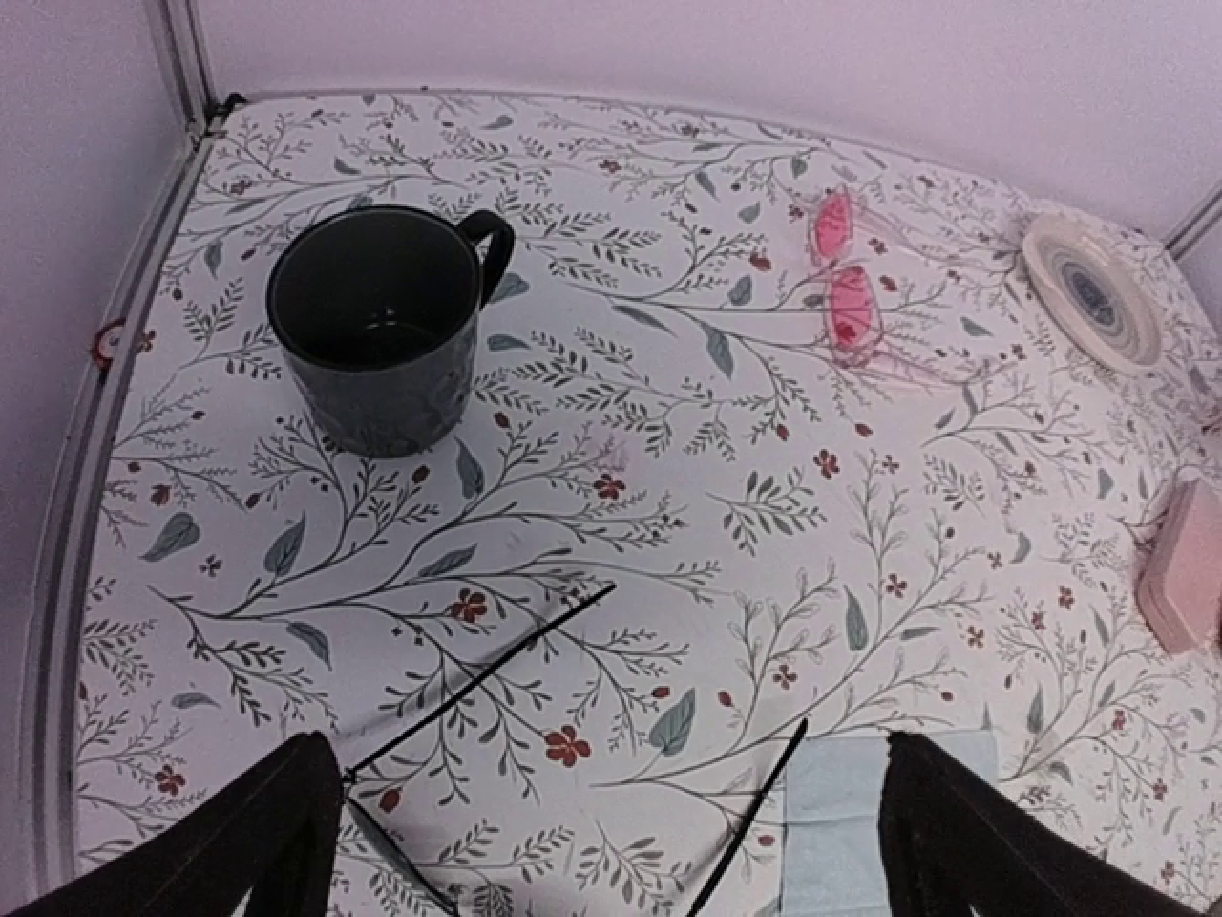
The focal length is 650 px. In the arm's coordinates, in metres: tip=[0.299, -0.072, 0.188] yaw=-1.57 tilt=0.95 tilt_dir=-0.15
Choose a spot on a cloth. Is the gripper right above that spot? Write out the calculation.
Cloth: pixel (833, 874)
Spot straight below the gripper: (518, 769)
Error right in the picture ≈ 0.148 m
Error up in the picture ≈ -0.057 m
Picture right, in the arm's axes = (cos(yaw), sin(yaw)) = (cos(-1.57), sin(-1.57)) = (0.001, -1.000)
Picture up, in the arm's axes = (-sin(yaw), cos(yaw)) = (1.000, 0.001)
Move = error right × picture right + error up × picture up = 0.148 × (0.001, -1.000) + (-0.057) × (1.000, 0.001) = (-0.057, -0.148) m
Goal = tip + move = (0.299, -0.072) + (-0.057, -0.148) = (0.242, -0.220) m
Length of the move = √((-0.057)² + (-0.148)²) = 0.159 m
Lined up (within 0.02 m)? 0.159 ≥ 0.02, so no
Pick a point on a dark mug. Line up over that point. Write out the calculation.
Dark mug: pixel (379, 291)
Spot straight below the gripper: (518, 769)
Error right in the picture ≈ -0.084 m
Error up in the picture ≈ 0.209 m
Picture right, in the arm's axes = (cos(yaw), sin(yaw)) = (cos(-1.57), sin(-1.57)) = (0.001, -1.000)
Picture up, in the arm's axes = (-sin(yaw), cos(yaw)) = (1.000, 0.001)
Move = error right × picture right + error up × picture up = -0.084 × (0.001, -1.000) + 0.209 × (1.000, 0.001) = (0.209, 0.084) m
Goal = tip + move = (0.299, -0.072) + (0.209, 0.084) = (0.508, 0.012) m
Length of the move = √(0.209² + 0.084²) = 0.225 m
Lined up already (within 0.02 m)? 0.225 ≥ 0.02, so no
